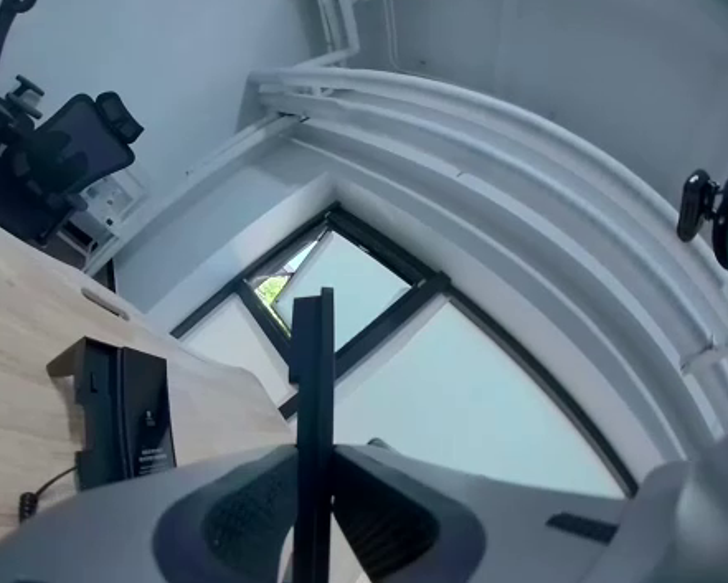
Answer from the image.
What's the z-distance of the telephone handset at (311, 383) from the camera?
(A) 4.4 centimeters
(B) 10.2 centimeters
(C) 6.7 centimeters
B
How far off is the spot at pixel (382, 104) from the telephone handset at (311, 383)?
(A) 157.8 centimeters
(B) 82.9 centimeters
A
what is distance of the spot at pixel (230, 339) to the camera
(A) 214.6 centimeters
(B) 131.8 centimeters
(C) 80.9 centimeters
B
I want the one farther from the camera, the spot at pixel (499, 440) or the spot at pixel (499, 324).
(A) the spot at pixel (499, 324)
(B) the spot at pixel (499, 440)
A
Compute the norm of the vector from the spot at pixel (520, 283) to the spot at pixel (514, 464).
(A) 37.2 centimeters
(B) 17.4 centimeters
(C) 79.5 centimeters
C
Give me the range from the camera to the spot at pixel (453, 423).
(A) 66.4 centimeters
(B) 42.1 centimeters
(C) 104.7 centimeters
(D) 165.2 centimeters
C
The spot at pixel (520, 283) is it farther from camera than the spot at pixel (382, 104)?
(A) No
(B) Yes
A
